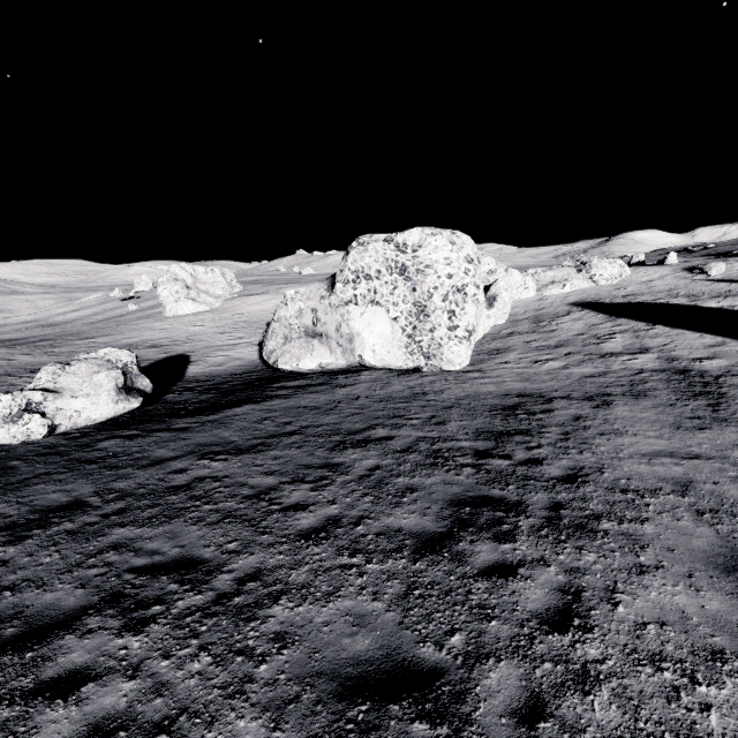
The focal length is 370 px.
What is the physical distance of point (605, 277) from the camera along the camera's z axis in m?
35.4

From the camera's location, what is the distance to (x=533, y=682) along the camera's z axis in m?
4.11

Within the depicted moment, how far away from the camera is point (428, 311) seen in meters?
17.9

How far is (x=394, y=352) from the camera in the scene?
18.6 meters

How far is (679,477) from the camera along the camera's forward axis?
26.9 ft

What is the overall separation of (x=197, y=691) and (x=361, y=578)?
242 cm

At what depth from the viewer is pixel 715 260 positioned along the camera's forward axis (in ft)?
127

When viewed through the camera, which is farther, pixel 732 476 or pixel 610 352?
pixel 610 352

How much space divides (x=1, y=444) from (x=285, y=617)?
14076 mm

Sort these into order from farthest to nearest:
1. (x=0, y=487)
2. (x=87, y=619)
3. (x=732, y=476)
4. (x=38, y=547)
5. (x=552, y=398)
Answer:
1. (x=552, y=398)
2. (x=0, y=487)
3. (x=732, y=476)
4. (x=38, y=547)
5. (x=87, y=619)

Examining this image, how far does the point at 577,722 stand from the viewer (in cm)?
371

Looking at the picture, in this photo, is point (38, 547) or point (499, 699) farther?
point (38, 547)

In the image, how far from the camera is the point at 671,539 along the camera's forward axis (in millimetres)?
6293

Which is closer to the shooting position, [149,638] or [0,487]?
[149,638]

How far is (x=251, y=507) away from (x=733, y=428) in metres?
13.3

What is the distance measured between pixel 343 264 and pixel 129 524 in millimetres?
15168

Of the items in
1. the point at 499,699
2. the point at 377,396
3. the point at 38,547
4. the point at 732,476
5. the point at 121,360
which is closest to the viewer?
the point at 499,699

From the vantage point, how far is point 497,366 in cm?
1934

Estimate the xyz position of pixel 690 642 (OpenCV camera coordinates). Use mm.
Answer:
(3899, 3325, 4480)

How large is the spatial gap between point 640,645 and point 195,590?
6.06 m

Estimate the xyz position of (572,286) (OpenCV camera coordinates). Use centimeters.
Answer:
(1937, -785, 3512)

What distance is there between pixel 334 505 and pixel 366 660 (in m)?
3.48

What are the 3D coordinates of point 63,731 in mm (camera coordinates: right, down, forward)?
(-3159, 3757, 3822)
